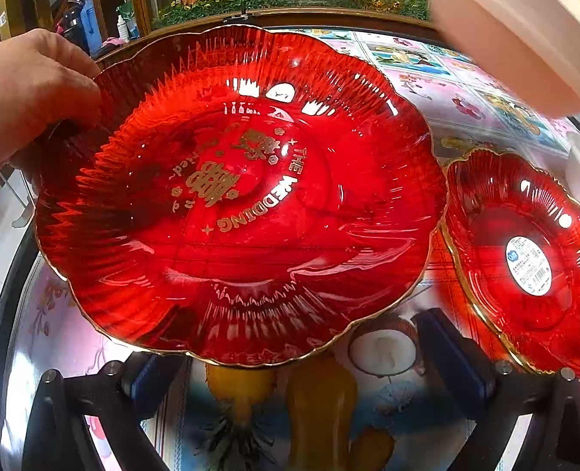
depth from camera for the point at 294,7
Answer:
approx. 84.3 centimeters
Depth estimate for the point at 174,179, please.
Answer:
approx. 16.9 centimeters
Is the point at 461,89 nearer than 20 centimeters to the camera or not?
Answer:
no
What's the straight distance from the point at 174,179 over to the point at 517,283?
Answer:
approx. 23.0 centimeters
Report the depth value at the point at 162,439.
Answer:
approx. 8.1 centimeters
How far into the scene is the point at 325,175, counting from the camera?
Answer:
approx. 16.5 centimeters
